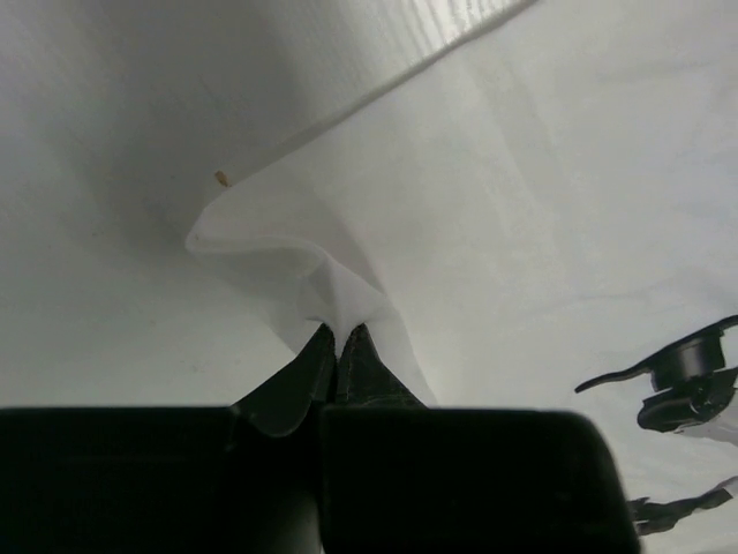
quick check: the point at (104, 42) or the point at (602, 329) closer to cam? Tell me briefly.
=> The point at (104, 42), by the look of it.
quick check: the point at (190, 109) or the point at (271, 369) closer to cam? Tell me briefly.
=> The point at (190, 109), by the look of it.
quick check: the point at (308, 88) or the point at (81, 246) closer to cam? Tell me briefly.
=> The point at (308, 88), by the look of it.
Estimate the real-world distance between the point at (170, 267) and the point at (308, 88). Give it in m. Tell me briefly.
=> It comes to 0.089 m.
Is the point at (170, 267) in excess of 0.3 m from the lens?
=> No.
